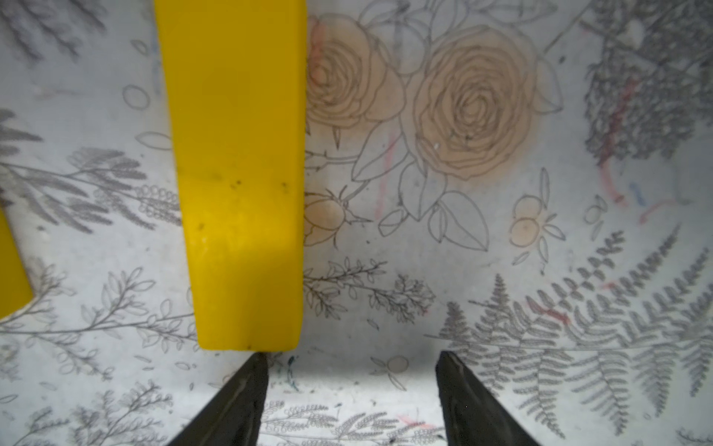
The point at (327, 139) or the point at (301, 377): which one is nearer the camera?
The point at (327, 139)
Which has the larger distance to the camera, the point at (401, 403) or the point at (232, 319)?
The point at (401, 403)
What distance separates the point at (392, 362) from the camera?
10.1 cm
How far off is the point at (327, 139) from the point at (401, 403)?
10.5 cm
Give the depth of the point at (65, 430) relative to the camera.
10.0 cm
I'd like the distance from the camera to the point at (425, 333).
9.8 cm
